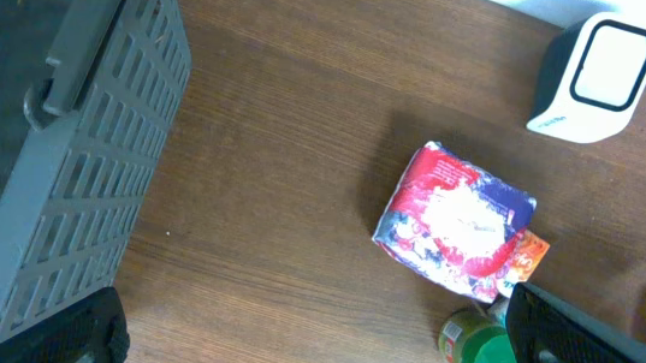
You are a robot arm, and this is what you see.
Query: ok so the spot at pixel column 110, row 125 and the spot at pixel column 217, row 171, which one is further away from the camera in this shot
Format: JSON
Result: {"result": "spot at pixel column 217, row 171"}
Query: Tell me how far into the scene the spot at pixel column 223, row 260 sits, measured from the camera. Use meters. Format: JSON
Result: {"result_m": 0.428}
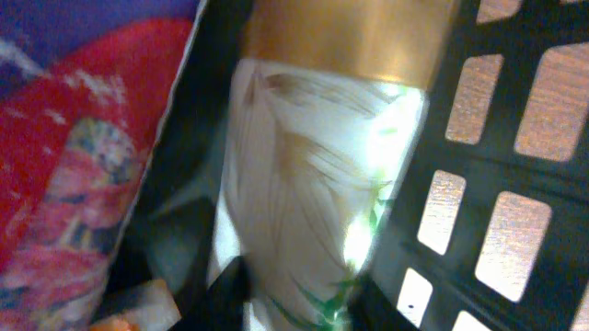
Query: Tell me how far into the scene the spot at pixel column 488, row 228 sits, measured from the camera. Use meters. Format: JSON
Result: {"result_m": 0.079}
